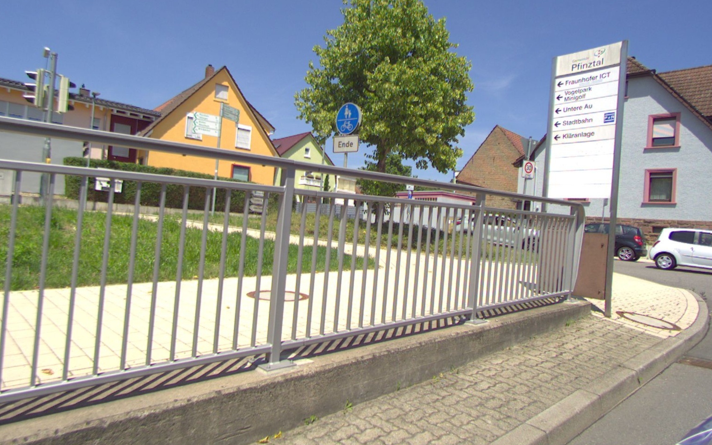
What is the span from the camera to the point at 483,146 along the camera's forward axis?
143 ft

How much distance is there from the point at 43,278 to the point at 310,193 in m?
4.03

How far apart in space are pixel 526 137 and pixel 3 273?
51.9ft

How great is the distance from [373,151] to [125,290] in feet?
35.6

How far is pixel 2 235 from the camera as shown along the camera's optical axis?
6213 mm

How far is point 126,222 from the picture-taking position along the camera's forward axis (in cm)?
862

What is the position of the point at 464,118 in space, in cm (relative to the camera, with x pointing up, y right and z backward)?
(310, 334, -1457)

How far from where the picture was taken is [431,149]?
540 inches

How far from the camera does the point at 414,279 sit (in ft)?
25.0

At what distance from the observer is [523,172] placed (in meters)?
16.2

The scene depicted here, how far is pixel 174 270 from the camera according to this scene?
21.1ft

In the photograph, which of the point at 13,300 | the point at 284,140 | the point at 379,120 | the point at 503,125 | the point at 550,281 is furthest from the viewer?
the point at 284,140

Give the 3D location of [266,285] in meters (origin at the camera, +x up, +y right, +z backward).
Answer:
(-0.80, -1.19, -6.08)

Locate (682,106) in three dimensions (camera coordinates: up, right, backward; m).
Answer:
(5.69, 16.45, -24.76)

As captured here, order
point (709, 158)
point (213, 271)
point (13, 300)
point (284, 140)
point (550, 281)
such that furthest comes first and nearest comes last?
1. point (284, 140)
2. point (709, 158)
3. point (213, 271)
4. point (550, 281)
5. point (13, 300)

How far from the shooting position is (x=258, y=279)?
6562 millimetres

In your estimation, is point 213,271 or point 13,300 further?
point 213,271

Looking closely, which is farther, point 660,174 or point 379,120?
point 660,174

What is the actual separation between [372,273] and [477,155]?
38.2m

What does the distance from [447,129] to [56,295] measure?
1233cm

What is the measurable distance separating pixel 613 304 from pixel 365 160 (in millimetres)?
8772

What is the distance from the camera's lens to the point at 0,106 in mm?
24751

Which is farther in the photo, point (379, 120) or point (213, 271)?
point (379, 120)
